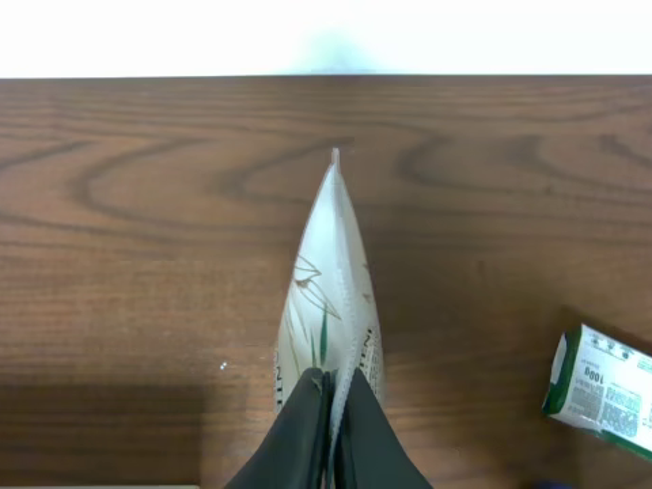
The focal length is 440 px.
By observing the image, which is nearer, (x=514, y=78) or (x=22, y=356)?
(x=22, y=356)

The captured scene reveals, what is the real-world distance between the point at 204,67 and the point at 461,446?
0.330m

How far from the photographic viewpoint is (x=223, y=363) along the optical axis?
273 mm

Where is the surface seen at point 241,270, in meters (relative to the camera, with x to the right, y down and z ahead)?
(-0.057, 0.018, 0.297)

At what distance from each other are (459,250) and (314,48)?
0.189 meters

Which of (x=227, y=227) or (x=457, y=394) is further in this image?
(x=227, y=227)

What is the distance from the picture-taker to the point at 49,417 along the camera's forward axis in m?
0.257

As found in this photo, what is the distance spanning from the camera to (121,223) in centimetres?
30.9

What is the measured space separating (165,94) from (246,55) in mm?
74

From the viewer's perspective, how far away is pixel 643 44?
13.44 inches

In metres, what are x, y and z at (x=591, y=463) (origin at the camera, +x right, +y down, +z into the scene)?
(0.156, 0.129, 0.256)

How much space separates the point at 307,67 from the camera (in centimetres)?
35.7

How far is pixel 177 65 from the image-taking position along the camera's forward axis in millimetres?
350

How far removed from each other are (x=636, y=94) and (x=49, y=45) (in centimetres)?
47.3

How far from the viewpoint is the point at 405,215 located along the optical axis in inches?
12.50

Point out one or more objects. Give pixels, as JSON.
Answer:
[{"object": "white tube", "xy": [332, 284]}]

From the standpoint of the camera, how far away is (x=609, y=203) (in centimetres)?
32.6

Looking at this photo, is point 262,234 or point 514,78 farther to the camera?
point 514,78
